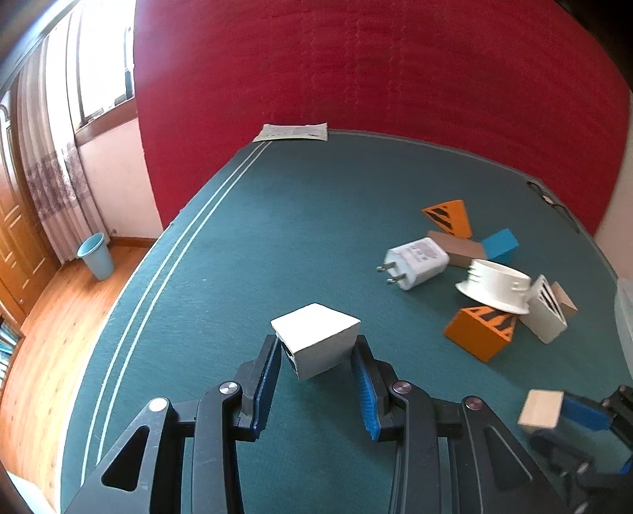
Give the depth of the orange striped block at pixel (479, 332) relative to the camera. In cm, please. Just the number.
12.5
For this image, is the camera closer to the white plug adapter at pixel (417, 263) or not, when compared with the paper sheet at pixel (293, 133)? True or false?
True.
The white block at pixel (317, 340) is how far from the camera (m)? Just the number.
0.089
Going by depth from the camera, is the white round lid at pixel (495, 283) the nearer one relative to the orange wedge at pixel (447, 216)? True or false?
True.
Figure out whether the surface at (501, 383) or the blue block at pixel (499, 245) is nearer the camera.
surface at (501, 383)
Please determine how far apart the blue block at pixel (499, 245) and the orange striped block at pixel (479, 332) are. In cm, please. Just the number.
12.9
